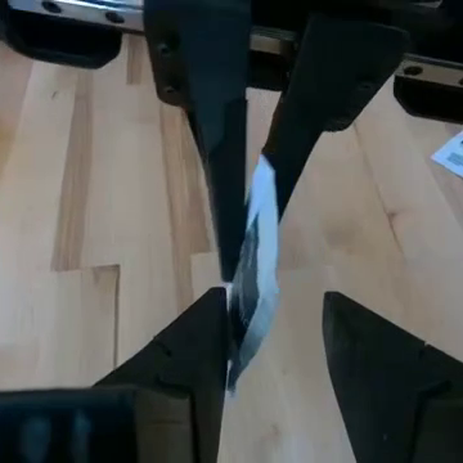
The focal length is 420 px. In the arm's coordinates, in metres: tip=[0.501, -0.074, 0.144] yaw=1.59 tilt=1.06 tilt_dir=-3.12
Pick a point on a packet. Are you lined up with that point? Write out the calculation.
Packet: at (252, 263)
Spot straight below the gripper: (268, 438)
Offset right in the picture ~ -0.008 m
Offset up in the picture ~ 0.006 m
Picture right, in the arm's axes = (cos(yaw), sin(yaw)) = (cos(1.59), sin(1.59)) = (-0.019, 1.000)
Picture up, in the arm's axes = (-sin(yaw), cos(yaw)) = (-1.000, -0.019)
Move = offset right * picture right + offset up * picture up = -0.008 * (-0.019, 1.000) + 0.006 * (-1.000, -0.019) = (-0.006, -0.008) m
Target = tip + move = (0.501, -0.074) + (-0.006, -0.008) = (0.495, -0.082) m
Length of the move = sqrt((-0.006)**2 + (-0.008)**2) = 0.010 m
Lined up (within 0.02 m)? 0.010 < 0.02, so yes
